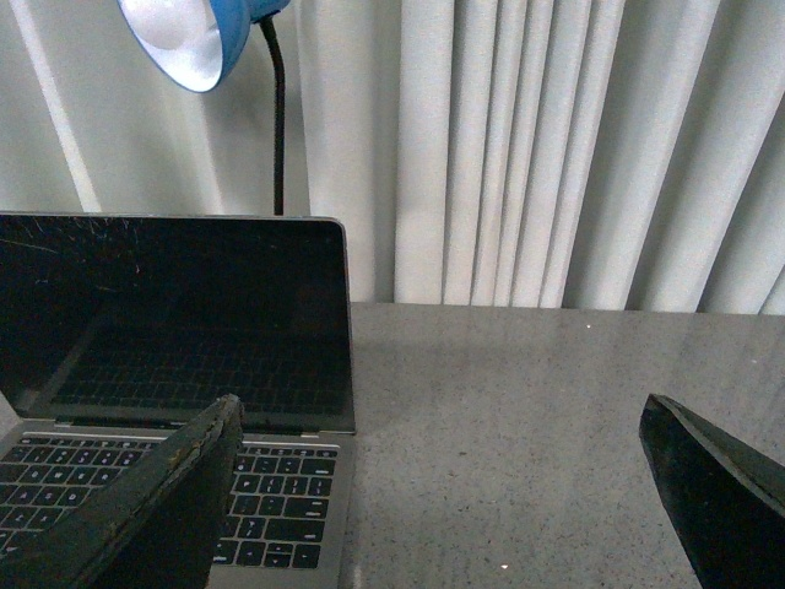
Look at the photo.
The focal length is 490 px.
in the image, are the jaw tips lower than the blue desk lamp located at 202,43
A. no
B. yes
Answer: B. yes
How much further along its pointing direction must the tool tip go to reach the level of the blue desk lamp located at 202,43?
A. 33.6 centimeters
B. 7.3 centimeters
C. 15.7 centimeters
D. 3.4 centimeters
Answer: A. 33.6 centimeters
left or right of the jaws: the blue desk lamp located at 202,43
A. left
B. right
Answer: A. left
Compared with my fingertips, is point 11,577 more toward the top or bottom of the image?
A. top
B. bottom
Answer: B. bottom
